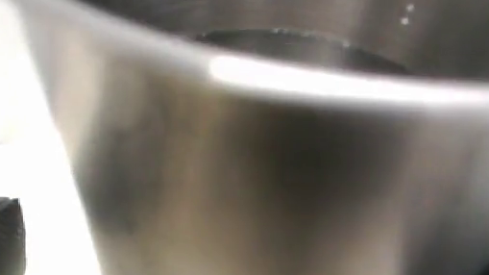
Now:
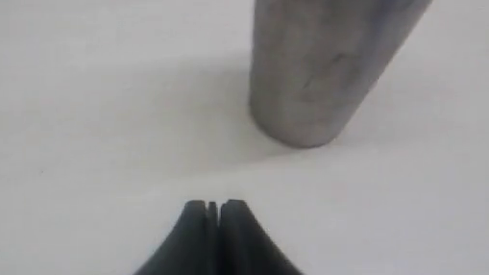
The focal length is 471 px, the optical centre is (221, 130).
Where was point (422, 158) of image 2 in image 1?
out of view
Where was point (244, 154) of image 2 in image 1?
out of view
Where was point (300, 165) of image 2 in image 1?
out of view
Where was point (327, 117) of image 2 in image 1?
out of view
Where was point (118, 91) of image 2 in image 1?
out of view
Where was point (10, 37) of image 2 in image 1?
out of view
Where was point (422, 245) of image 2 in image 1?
out of view
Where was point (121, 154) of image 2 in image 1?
out of view
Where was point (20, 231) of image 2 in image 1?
out of view
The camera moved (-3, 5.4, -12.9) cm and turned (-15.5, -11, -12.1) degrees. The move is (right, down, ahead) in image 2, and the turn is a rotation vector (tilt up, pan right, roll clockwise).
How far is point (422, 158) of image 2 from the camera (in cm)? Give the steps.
Same point in image 1: out of view, so can't triangulate
Depth by eye ~ 28.6 cm
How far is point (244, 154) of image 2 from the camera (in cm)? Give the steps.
Same point in image 1: out of view, so can't triangulate
Depth by eye ~ 28.0 cm
